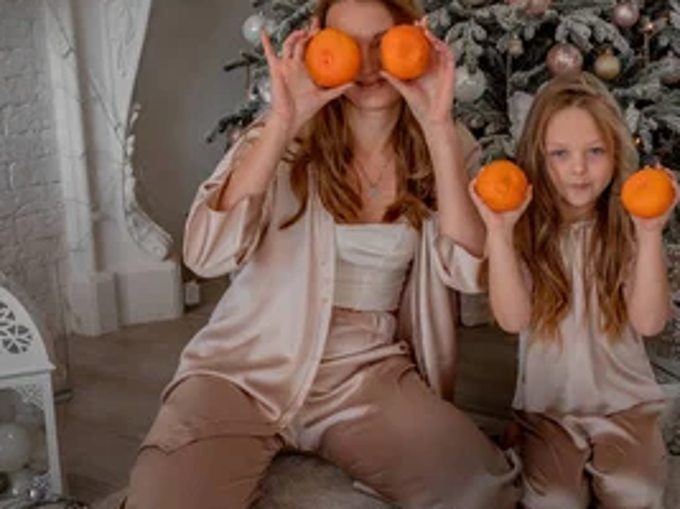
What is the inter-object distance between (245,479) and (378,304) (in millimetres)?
510

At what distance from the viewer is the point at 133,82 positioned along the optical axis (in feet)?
14.0

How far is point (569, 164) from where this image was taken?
8.40ft

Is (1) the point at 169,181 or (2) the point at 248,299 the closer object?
(2) the point at 248,299

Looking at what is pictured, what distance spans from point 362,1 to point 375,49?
0.11 m

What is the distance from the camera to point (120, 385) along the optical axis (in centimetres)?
377

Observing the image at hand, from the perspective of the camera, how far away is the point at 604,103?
2.58 metres

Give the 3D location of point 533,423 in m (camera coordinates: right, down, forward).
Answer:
(0.45, 0.40, 2.78)

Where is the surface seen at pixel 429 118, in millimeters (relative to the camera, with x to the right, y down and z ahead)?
(185, -282, 2444)

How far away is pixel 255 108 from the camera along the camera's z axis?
4.27m

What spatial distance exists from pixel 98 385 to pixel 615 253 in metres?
1.81

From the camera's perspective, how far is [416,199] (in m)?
2.71

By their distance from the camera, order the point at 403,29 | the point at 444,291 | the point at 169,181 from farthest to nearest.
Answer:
the point at 169,181 → the point at 444,291 → the point at 403,29

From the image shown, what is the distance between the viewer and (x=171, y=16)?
4.71 metres

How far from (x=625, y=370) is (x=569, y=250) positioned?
12.8 inches

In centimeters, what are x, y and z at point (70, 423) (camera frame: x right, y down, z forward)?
(-76, 47, 346)

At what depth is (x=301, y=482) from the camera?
116 inches

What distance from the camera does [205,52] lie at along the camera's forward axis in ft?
16.0

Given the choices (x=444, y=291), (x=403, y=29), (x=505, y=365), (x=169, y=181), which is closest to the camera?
(x=403, y=29)

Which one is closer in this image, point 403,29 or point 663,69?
point 403,29

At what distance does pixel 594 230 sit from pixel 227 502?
3.28 feet

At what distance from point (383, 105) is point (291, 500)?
957 millimetres

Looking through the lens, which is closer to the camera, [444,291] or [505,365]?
[444,291]
